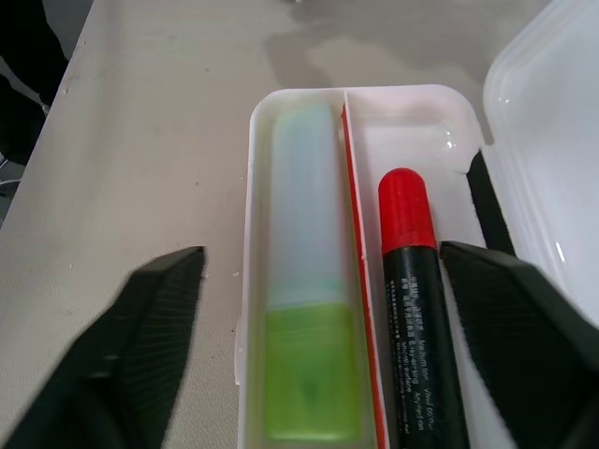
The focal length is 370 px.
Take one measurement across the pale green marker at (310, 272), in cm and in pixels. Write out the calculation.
Real size: about 2.6 cm
Edges: (268, 274), (354, 271)
Size in the image = sqrt((354 - 268)^2 + (274 - 271)^2) = 86 px
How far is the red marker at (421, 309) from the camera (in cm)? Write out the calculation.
Real size: about 1.6 cm
Edges: (387, 315), (445, 306)
Size in the image = sqrt((445 - 387)^2 + (315 - 306)^2) = 59 px
Depth = focal length * real size / size in the image = 370 * 1.6 / 59 = 10.0 cm
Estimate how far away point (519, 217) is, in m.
0.11
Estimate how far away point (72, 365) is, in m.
0.06
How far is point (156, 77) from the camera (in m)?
0.17
